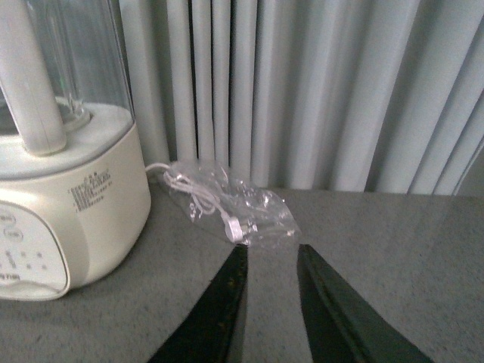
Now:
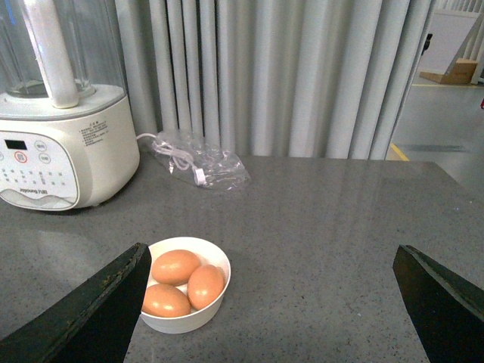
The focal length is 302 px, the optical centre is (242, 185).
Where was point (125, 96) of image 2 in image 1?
[133, 124]
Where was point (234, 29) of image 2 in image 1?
[281, 29]
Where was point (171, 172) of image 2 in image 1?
[192, 217]
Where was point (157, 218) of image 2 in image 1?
[183, 302]
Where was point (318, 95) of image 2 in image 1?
[382, 117]
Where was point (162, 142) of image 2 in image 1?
[178, 174]
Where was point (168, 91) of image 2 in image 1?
[186, 110]
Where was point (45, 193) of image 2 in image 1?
[17, 278]
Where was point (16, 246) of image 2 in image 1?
out of view
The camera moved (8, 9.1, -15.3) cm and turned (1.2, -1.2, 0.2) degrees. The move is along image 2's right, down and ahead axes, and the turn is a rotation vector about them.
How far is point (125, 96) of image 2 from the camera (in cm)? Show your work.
Match in image 1: (133, 124)
Lens distortion: small
With the camera's turn undone = (133, 124) rotated by (-1.2, 1.2, -0.2) degrees = (140, 131)
Shift in y = 131 - 96 = 35 px
Pixels from centre = 131 - 185 = -54 px
Depth = (focal length × move down - pixels from centre × move ahead) / shift = (302 × 9.1 - (-54) × (-15.3)) / 35 = (2748.2 - 826.2) / 35 = 1922 / 35 = 54.9 cm
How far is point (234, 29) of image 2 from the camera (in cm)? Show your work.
Match in image 1: (281, 29)
Lens distortion: small
With the camera's turn undone = (281, 29) rotated by (-1.2, 1.2, -0.2) degrees = (286, 36)
Shift in x = 286 - 234 = 52 px
Pixels from centre = 286 - 242 = 44 px
Depth = (focal length × move right - pixels from centre × move ahead) / shift = (302 × 8 - 44 × (-15.3)) / 52 = (2416 - (-673.2)) / 52 = 3089.2 / 52 = 59.4 cm
